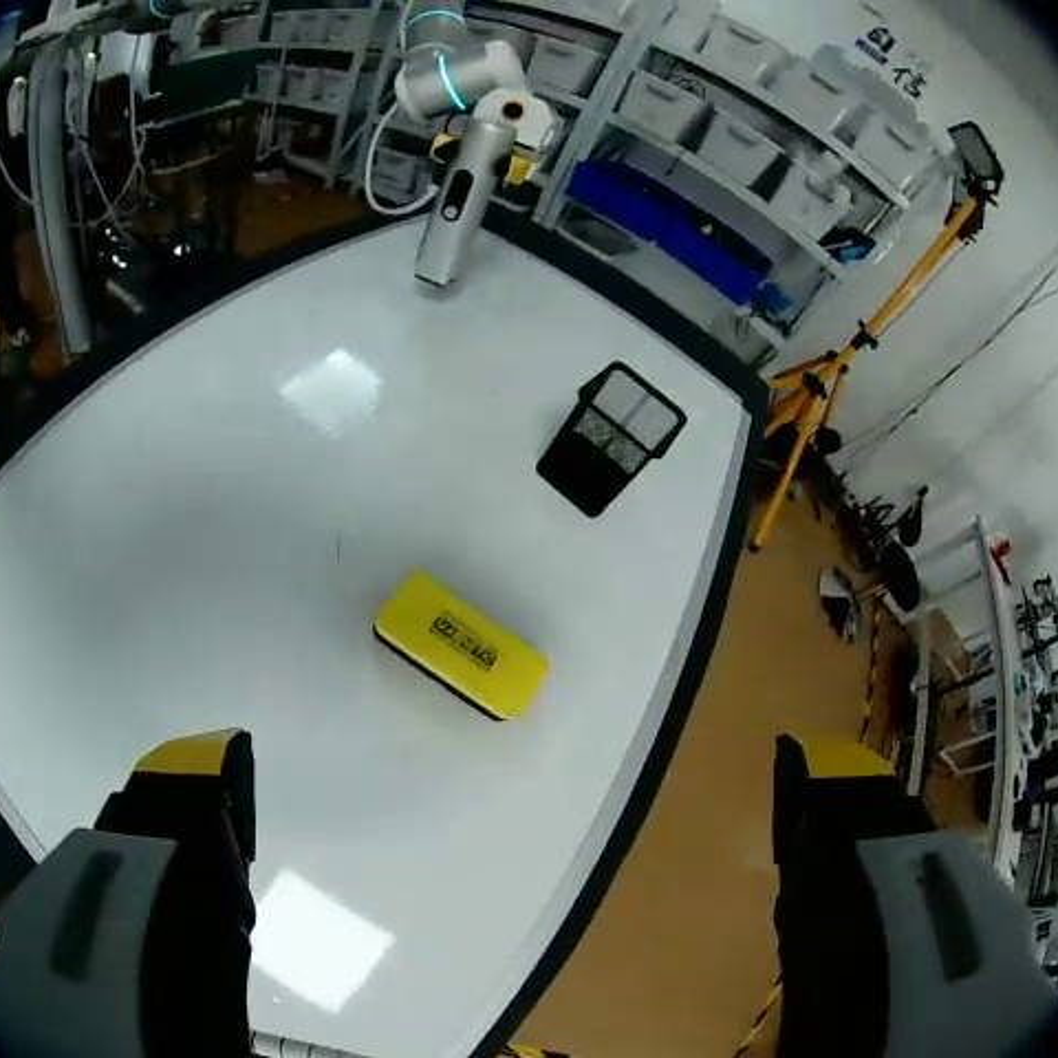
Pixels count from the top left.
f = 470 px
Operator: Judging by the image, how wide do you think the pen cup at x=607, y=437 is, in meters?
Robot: 0.071 meters
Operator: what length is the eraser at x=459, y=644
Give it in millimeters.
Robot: 108 millimeters
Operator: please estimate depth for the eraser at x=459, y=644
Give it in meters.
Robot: 0.280 meters
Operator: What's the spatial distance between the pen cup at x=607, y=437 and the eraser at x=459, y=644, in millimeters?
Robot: 186 millimeters
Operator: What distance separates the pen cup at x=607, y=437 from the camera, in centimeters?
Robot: 34.1 centimeters
